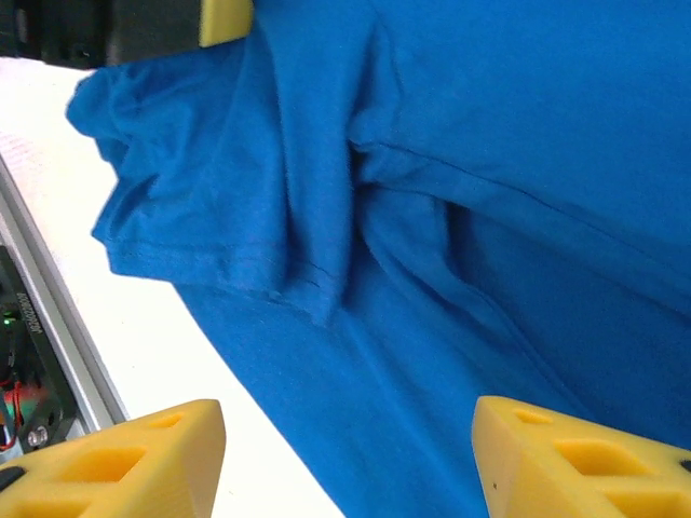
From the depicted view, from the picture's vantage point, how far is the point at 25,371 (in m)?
0.323

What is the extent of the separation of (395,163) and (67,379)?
294mm

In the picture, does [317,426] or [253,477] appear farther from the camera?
[253,477]

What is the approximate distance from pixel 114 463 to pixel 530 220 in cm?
11.7

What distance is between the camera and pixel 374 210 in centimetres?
15.1

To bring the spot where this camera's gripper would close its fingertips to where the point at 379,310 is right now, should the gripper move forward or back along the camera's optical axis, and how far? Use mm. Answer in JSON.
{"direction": "forward", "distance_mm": 60}

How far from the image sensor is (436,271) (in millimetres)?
137

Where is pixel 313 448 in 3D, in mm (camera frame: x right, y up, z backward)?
(-11, -76, -170)

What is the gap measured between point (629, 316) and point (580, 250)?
2.1 centimetres

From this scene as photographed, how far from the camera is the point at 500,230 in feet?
0.432

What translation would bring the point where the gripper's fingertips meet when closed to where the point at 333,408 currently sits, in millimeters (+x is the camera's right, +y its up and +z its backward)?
(-4, -23, -74)

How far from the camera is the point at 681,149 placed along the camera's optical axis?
0.345 ft

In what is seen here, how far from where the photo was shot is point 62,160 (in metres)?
0.326

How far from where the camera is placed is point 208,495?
0.280 feet

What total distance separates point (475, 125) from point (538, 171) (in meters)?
0.023

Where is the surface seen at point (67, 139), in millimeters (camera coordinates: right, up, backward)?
(-210, 93, -323)

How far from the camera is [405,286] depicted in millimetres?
144

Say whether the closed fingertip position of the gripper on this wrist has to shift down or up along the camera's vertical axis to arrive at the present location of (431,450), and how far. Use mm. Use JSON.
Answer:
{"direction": "down", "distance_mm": 29}

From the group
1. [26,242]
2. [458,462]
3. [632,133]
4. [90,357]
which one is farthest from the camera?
[26,242]

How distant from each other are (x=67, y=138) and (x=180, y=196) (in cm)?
20.8

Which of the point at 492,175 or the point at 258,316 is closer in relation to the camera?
the point at 492,175

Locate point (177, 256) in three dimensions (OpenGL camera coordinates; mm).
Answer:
(-72, 2, -188)

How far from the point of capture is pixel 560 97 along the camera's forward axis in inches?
4.66

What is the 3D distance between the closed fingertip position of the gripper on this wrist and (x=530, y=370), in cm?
6.3

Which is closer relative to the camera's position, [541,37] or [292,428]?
[541,37]

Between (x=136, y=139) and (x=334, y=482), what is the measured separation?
177 millimetres

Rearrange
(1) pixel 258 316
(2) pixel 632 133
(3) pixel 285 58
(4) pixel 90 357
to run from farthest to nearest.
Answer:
(4) pixel 90 357 → (1) pixel 258 316 → (3) pixel 285 58 → (2) pixel 632 133
